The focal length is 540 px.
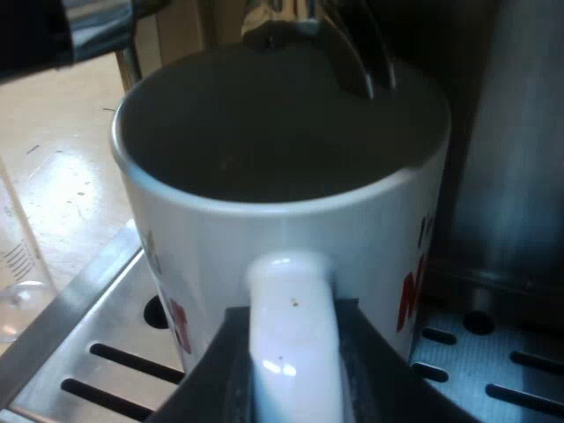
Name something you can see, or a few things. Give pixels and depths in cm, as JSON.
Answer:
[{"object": "spout", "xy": [291, 27], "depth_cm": 12.2}]

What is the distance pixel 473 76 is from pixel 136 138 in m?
0.10

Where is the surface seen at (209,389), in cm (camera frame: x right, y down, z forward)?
(-1.1, 2.4, 7.6)

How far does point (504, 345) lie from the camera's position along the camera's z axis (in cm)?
18.8

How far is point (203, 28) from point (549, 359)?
15.8 centimetres

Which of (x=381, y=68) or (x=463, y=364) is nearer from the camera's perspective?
(x=381, y=68)

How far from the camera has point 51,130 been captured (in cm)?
41.8

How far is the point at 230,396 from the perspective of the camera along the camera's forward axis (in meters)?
0.08

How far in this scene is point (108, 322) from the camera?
0.20m

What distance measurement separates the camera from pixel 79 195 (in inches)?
13.98

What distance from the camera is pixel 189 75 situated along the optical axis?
0.15 metres

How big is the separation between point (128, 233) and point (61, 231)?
10.4 centimetres

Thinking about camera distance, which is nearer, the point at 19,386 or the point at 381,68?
the point at 381,68

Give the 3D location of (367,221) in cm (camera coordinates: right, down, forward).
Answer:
(1.6, 0.0, 11.1)

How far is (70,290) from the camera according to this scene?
8.81 inches

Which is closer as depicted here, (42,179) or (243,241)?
(243,241)

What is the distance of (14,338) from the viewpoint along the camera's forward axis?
0.27 m
